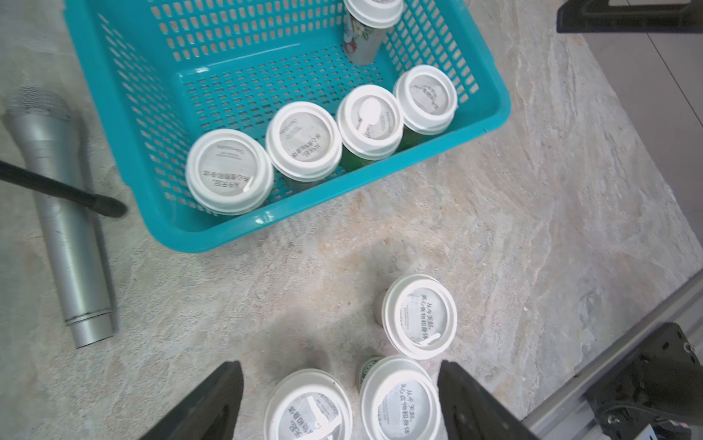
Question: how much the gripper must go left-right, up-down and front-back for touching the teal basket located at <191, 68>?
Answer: Left 7.1 inches, up 4.6 inches and forward 11.2 inches

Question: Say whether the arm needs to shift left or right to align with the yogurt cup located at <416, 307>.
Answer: Right

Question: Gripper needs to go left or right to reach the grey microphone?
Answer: Left

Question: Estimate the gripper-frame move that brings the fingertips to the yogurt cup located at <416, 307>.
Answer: Right 2.7 inches, down 3.1 inches and forward 4.4 inches

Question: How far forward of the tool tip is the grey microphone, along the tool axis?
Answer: 5.2 inches

